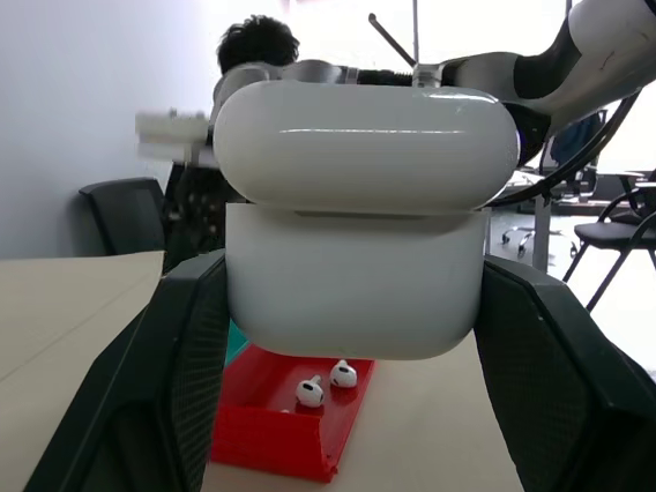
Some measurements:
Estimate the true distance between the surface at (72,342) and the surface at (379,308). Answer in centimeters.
approximately 43.9 cm
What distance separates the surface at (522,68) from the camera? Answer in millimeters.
approximately 309 mm
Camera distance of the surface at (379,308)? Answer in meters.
approximately 0.085 m
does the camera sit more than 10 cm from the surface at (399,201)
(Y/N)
N
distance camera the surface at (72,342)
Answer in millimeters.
approximately 433 mm
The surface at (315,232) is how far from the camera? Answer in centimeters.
approximately 8.4 cm
